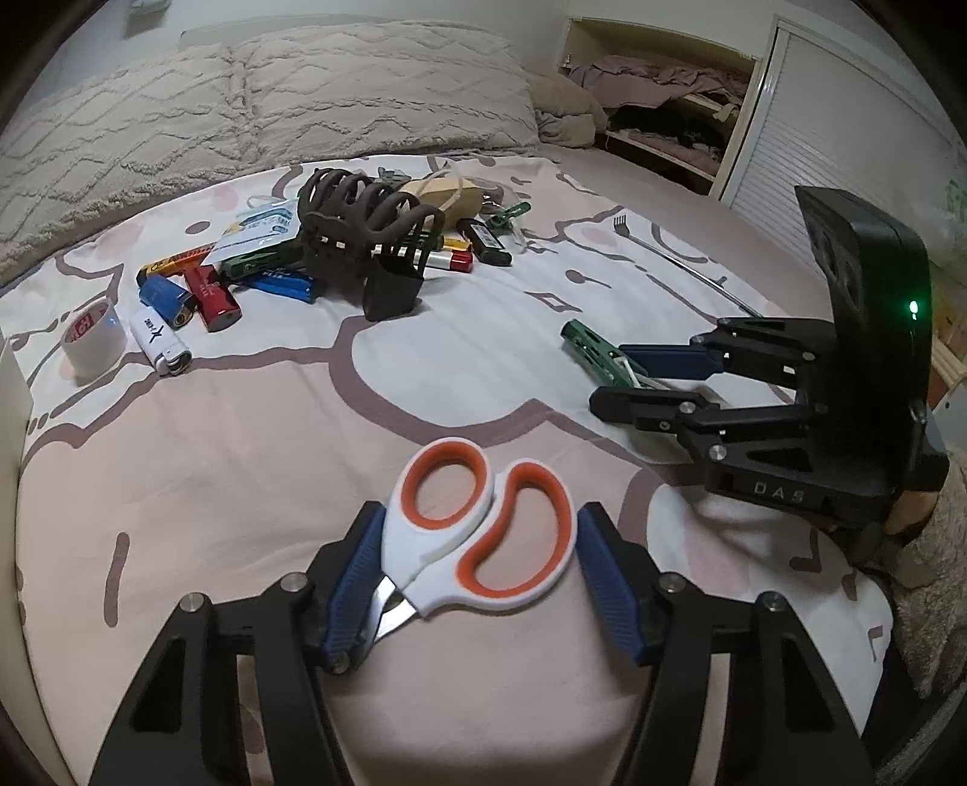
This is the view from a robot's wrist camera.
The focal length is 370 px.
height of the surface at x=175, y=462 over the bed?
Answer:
about 0 millimeters
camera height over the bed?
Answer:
about 108 millimeters
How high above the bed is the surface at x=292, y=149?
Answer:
about 26 millimeters
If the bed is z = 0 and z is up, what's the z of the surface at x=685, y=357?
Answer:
about 22 millimeters
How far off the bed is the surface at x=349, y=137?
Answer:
about 34 millimeters
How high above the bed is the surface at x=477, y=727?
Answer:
about 0 millimeters
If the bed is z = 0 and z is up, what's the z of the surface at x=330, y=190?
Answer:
about 53 millimeters
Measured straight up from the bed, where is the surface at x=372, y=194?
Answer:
about 53 millimeters
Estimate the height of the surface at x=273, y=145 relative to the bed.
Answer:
about 38 millimeters
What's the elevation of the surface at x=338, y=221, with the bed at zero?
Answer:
about 42 millimeters
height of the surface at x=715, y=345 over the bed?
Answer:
about 33 millimeters
